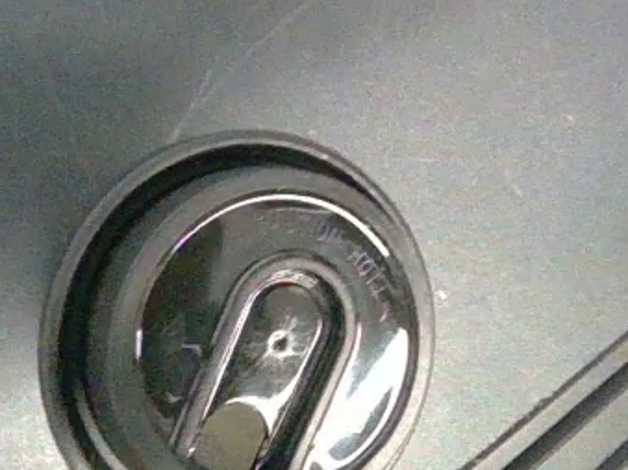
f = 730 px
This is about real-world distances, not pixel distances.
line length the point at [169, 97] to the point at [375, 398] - 13.6 centimetres
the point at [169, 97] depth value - 24.6 centimetres
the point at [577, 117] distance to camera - 33.1 centimetres
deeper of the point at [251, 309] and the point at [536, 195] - the point at [536, 195]
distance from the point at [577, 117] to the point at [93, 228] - 25.5 centimetres
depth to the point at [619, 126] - 34.3 centimetres
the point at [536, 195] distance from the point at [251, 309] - 20.6 centimetres
